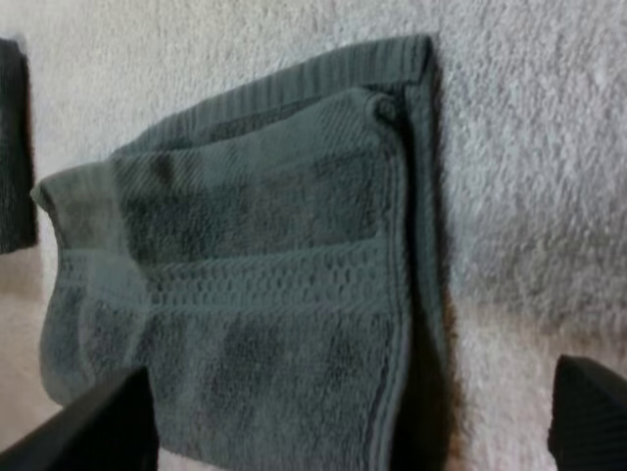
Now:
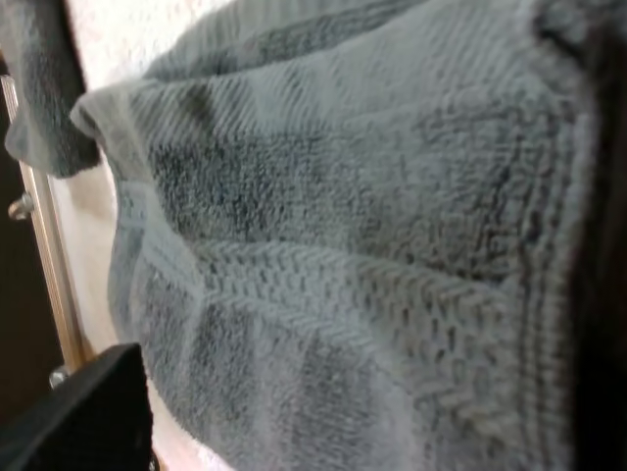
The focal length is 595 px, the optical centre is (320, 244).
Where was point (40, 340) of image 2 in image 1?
out of view
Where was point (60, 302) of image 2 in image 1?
out of view
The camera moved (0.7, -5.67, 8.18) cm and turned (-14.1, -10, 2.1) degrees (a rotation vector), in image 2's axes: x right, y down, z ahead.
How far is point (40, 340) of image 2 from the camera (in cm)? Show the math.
Match in image 1: out of view, so can't triangulate
Depth ≈ 74.0 cm
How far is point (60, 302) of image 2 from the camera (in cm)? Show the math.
Match in image 1: out of view, so can't triangulate
Depth ≈ 63.8 cm
